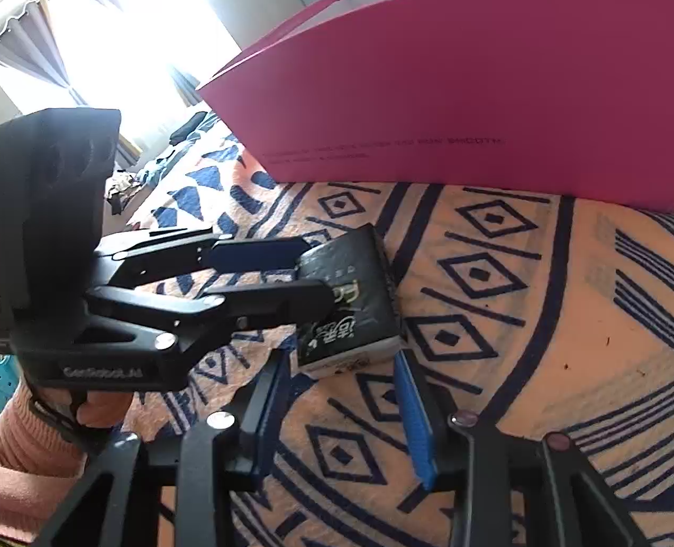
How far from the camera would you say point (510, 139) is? About 12.1 centimetres
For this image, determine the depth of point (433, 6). About 8.4 centimetres
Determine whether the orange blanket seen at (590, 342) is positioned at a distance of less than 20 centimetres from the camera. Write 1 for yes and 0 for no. 1
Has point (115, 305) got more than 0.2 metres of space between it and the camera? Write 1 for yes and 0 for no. 0
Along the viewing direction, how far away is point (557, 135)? About 10.4 centimetres
